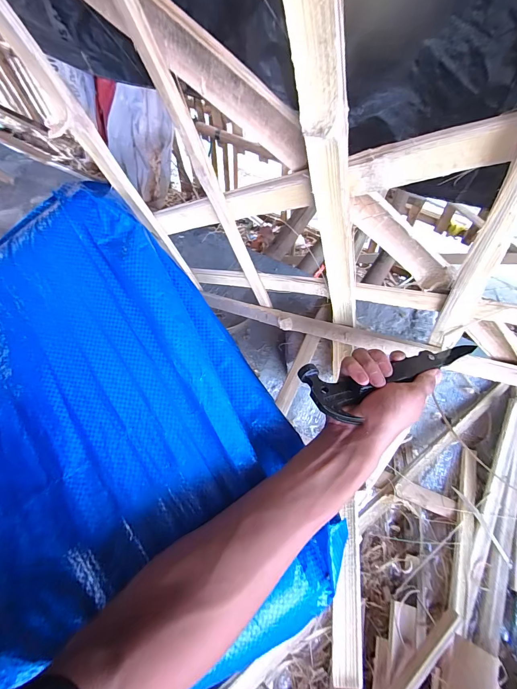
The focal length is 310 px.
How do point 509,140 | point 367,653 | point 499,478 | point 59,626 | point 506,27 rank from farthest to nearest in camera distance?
1. point 506,27
2. point 499,478
3. point 367,653
4. point 59,626
5. point 509,140

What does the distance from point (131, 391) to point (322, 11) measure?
31.5 cm

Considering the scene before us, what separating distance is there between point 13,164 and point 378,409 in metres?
0.984

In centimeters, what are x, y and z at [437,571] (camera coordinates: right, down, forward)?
(23.9, 30.3, 42.0)

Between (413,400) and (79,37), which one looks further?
(79,37)

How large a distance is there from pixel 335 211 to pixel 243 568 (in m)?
0.291

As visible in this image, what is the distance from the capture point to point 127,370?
325mm

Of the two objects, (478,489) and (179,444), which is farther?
(478,489)

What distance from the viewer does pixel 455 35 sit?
558 mm

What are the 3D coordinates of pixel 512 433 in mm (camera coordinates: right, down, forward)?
(393, 137, 488)

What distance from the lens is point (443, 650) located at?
1.129 ft

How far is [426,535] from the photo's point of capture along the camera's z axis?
0.434 meters

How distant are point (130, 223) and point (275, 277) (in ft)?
0.582

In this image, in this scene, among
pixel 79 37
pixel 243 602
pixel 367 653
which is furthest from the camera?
pixel 79 37

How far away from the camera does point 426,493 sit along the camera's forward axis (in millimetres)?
451

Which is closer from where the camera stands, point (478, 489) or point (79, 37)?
point (478, 489)

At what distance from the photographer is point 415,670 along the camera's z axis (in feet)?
1.097

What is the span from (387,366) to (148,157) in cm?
133.4

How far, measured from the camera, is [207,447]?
1.046 ft

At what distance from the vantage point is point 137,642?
214mm

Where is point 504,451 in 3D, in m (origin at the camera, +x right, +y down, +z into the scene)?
(0.369, 0.161, 0.473)

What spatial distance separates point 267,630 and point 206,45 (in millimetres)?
463

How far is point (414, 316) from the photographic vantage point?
0.474 metres
